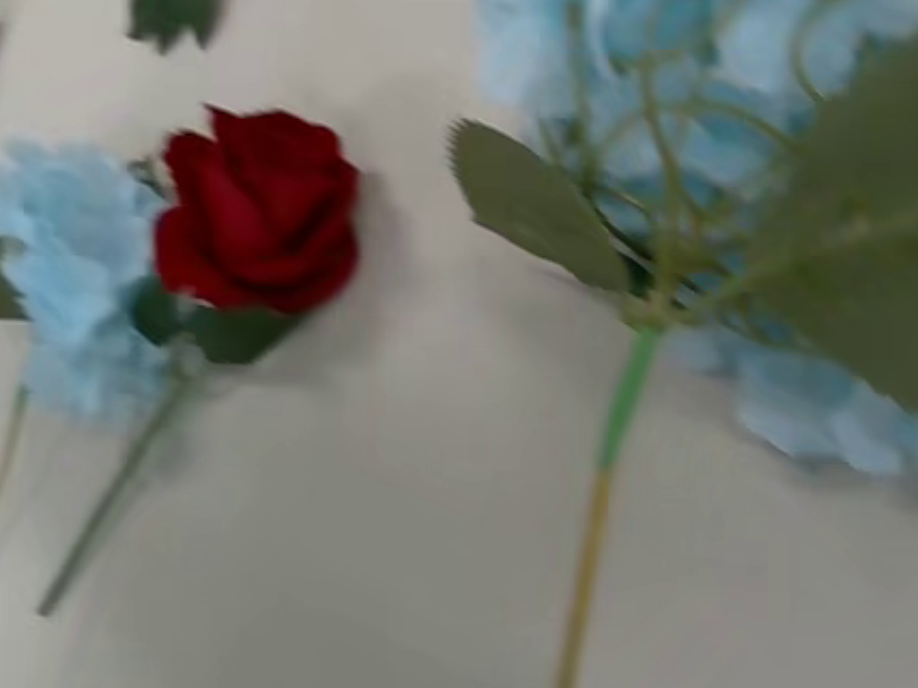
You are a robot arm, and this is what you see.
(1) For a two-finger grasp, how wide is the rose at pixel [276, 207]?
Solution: I'd estimate 7.7 cm.
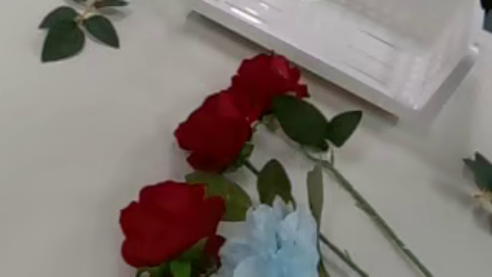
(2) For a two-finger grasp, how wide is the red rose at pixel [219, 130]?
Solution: I'd estimate 7.2 cm.
